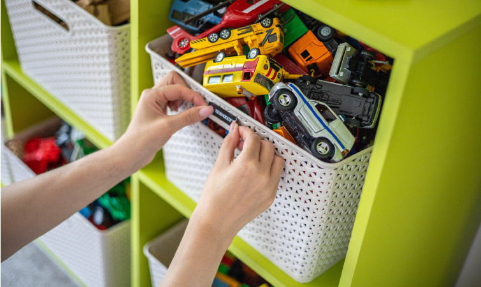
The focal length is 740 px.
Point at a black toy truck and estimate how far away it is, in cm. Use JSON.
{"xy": [344, 100], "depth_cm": 90.2}
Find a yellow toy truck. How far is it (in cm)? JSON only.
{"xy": [236, 42], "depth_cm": 97.8}
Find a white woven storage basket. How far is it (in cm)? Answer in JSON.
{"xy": [299, 196], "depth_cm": 94.2}
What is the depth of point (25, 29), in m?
1.329
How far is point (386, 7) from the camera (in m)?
0.833
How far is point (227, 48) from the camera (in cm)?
99.9
